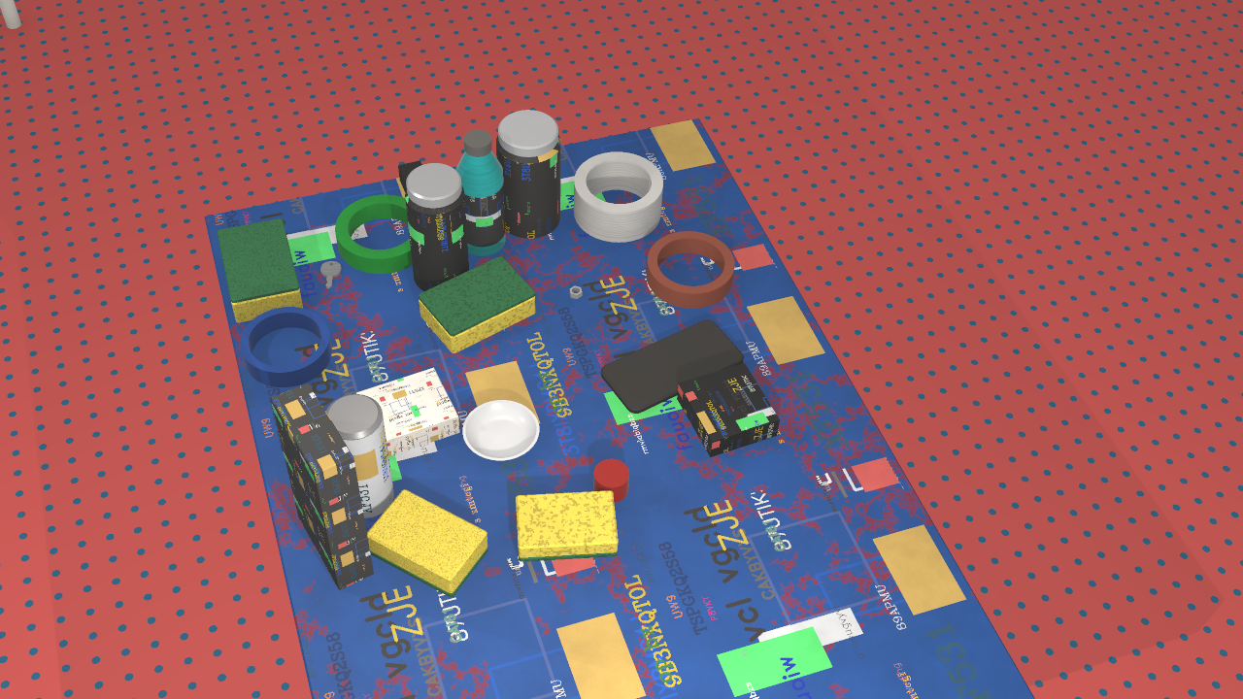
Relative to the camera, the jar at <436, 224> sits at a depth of 1.5 m.
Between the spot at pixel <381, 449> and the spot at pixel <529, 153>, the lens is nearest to the spot at pixel <381, 449>.
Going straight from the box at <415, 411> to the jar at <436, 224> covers 0.2 m.
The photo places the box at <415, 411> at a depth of 1.4 m.
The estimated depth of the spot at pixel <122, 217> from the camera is 2.5 m.
